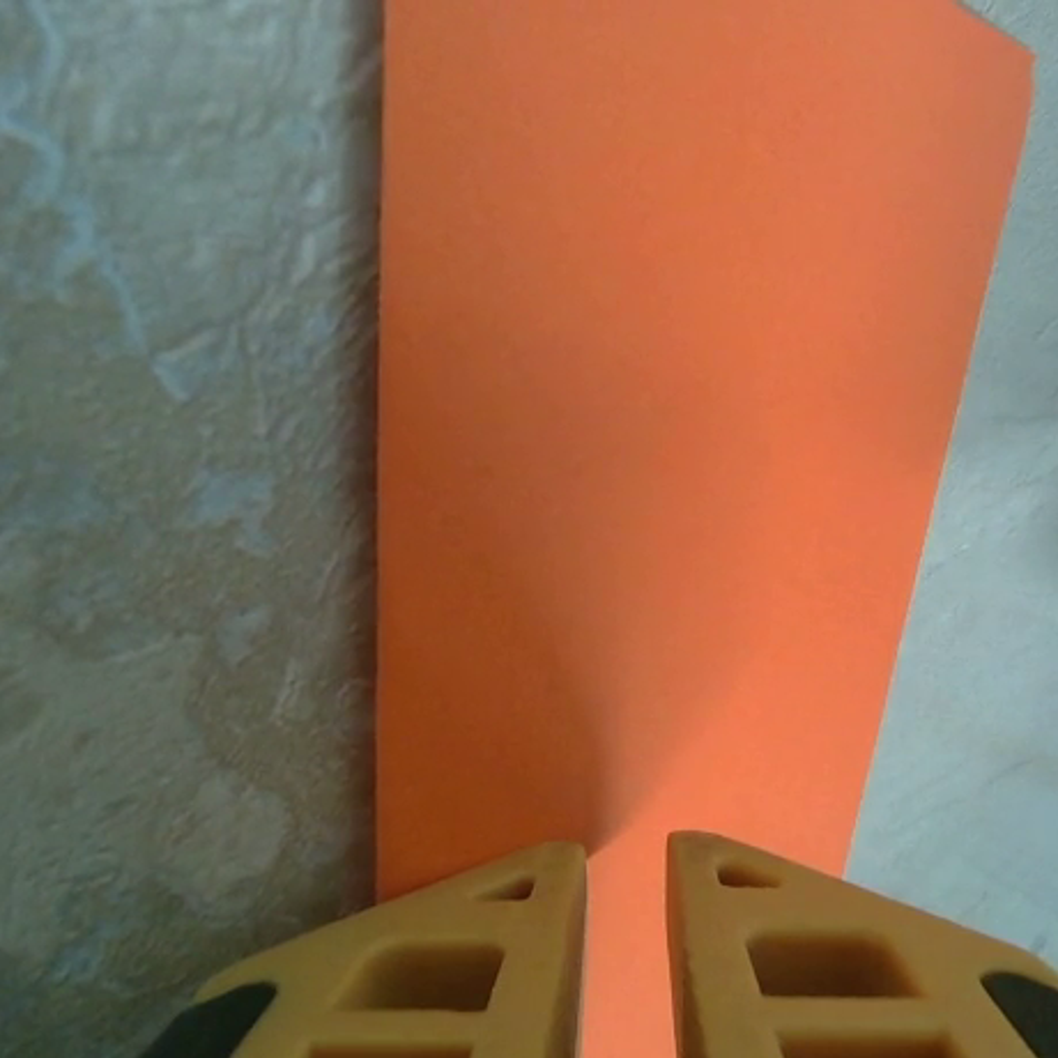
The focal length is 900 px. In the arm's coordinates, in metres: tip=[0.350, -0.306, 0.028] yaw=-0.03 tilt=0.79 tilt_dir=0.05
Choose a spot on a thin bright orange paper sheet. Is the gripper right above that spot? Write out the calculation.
Thin bright orange paper sheet: at (691, 231)
Where the gripper would land: (564, 833)
Offset right in the image ≈ 0.016 m
Offset up in the image ≈ 0.063 m
Image right, in the arm's axes = (cos(yaw), sin(yaw)) = (cos(-0.03), sin(-0.03)) = (1.000, -0.030)
Image up, in the arm's axes = (-sin(yaw), cos(yaw)) = (0.030, 1.000)
Move = offset right × image right + offset up × image up = 0.016 × (1.000, -0.030) + 0.063 × (0.030, 1.000) = (0.018, 0.063) m
Target = tip + move = (0.350, -0.306) + (0.018, 0.063) = (0.368, -0.243) m
Distance to move = √(0.018² + 0.063²) = 0.066 m
Lined up (within 0.02 m)? 0.066 ≥ 0.02, so no
